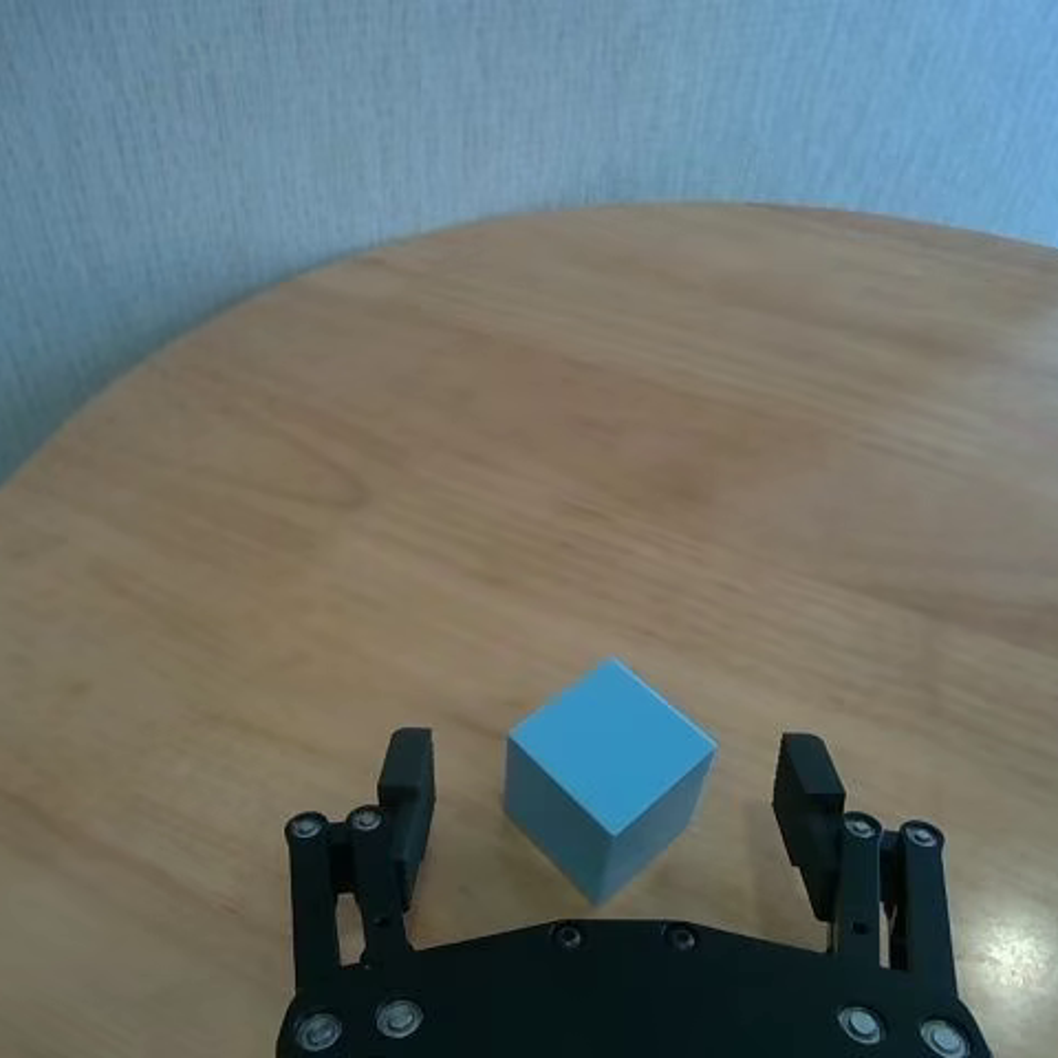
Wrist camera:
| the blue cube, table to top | 3 cm |
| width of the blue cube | 4 cm |
